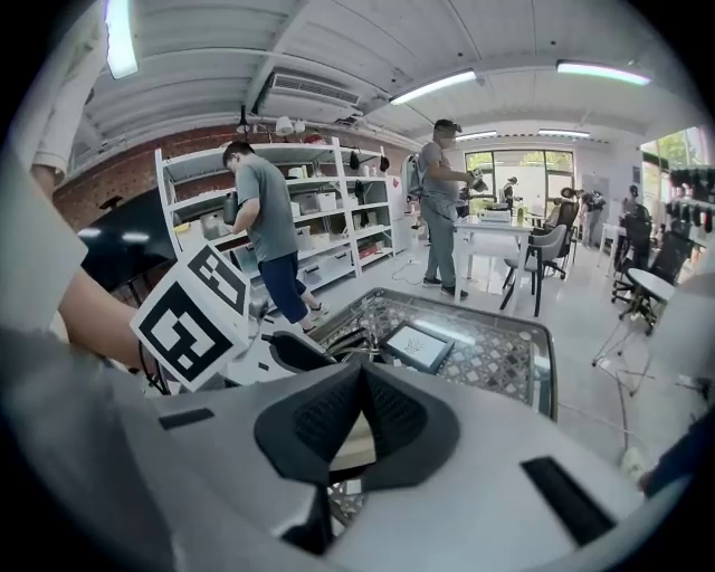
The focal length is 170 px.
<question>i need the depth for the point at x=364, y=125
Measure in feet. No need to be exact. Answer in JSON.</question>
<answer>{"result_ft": 8}</answer>
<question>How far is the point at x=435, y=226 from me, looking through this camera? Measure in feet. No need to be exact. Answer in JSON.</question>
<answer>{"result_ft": 5}</answer>
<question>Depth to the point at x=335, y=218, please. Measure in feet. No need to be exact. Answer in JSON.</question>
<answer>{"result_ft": 8}</answer>
